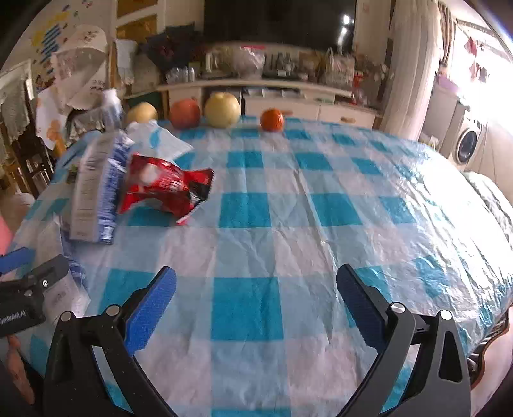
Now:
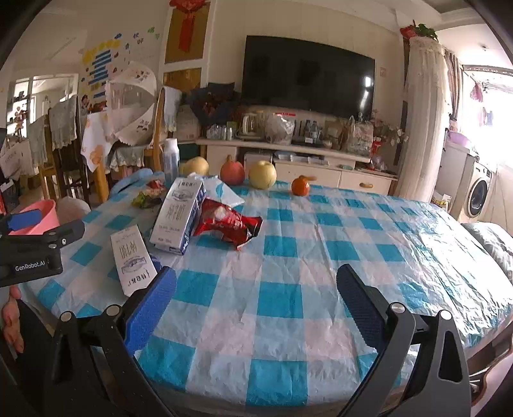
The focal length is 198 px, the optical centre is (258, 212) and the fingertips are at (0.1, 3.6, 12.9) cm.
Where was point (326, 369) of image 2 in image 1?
[319, 412]
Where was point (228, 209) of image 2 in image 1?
[162, 165]
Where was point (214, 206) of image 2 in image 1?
[142, 165]
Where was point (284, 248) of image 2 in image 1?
[251, 212]
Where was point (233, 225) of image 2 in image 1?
[169, 189]
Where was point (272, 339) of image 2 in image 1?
[237, 379]
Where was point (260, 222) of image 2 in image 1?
[210, 178]
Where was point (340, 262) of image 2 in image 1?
[336, 230]
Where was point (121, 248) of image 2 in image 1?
[46, 252]
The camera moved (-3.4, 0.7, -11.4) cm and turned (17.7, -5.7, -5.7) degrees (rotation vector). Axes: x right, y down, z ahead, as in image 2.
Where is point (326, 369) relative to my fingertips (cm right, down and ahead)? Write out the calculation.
Match in image 1: (319, 412)
Lens distortion: too large to triangulate
Estimated depth: about 14.2 cm
Right of the camera: about 6.8 cm
Down from the camera: about 15.6 cm
From the fingertips = (right, down, depth) - fingertips = (6.8, 15.6, 14.2) - (0.1, 3.6, 12.9) = (6.7, 12.0, 1.3) cm
Would the fingertips close on that exact spot? no
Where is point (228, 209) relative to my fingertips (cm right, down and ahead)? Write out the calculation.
Match in image 1: (162, 165)
Lens distortion: too large to triangulate
Estimated depth: about 33.1 cm
Right of the camera = (x - centre x) * depth / focal length = (228 - 258) * 33.1 / 198 = -5.0 cm
Down from the camera = (y - centre y) * depth / focal length = (209 - 212) * 33.1 / 198 = -0.5 cm
From the fingertips = (right, down, depth) - fingertips = (-5.0, -0.5, 33.1) - (0.1, 3.6, 12.9) = (-5.1, -4.1, 20.2) cm
Would the fingertips close on that exact spot? no
